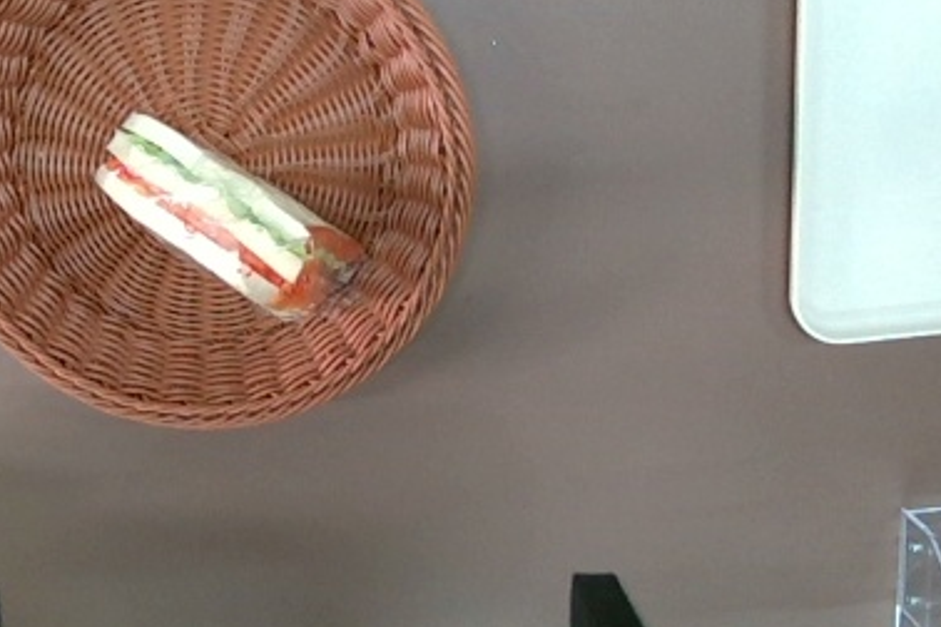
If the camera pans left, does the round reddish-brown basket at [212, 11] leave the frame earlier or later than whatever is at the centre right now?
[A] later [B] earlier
[A]
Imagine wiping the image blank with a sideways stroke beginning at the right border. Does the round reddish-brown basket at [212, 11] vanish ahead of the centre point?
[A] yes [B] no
[B]
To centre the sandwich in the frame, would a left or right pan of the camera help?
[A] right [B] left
[B]
